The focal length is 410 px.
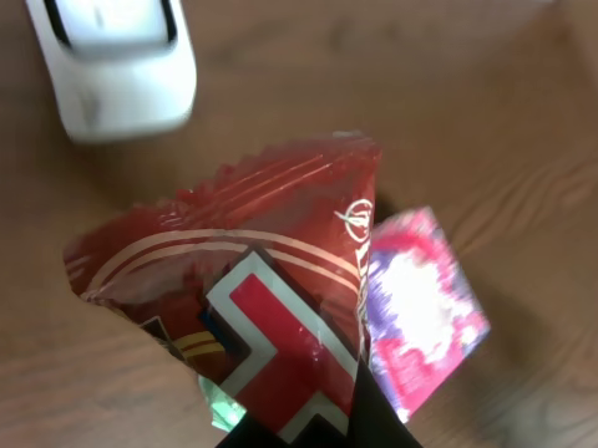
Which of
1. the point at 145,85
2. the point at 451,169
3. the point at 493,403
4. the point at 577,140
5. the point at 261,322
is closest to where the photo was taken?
the point at 261,322

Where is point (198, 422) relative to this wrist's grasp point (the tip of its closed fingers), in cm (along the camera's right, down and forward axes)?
(-7.2, 10.3, 18.4)

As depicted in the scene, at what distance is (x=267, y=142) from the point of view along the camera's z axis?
14.37 inches

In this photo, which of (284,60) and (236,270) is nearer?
(236,270)

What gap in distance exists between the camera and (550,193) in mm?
548

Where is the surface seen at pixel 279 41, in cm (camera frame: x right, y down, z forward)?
(-1.9, -18.2, 40.4)

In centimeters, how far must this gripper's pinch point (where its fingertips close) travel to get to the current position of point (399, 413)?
22.8

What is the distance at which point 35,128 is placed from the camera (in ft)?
0.932

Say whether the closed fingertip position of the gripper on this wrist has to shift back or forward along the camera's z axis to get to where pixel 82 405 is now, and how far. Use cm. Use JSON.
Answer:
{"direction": "forward", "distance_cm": 15.8}

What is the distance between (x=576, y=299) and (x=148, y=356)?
51.8cm

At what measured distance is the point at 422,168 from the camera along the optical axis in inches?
17.60

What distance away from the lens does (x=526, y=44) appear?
0.635 metres

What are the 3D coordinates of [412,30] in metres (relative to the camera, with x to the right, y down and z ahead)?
(0.145, -0.246, 0.507)

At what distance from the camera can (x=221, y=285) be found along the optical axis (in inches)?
2.80

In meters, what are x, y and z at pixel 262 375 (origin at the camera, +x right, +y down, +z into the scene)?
(-0.006, 0.024, 0.065)

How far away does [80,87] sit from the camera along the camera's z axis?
9.54 inches

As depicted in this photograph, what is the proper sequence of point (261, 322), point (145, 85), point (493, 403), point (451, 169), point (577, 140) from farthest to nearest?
point (577, 140) > point (451, 169) > point (493, 403) > point (145, 85) > point (261, 322)

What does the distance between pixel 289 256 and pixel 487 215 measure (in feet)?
1.512

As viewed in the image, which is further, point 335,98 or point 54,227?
point 335,98

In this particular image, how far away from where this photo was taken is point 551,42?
0.676 meters

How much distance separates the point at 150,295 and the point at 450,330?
0.985ft

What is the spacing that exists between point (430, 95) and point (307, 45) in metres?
0.169

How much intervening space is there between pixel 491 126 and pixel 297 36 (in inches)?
11.39

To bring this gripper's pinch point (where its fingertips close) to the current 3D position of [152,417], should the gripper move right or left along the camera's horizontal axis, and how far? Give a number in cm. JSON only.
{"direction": "left", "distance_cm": 9.9}

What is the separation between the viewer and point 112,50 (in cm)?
25.2

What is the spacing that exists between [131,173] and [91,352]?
0.418ft

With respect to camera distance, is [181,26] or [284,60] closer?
[181,26]
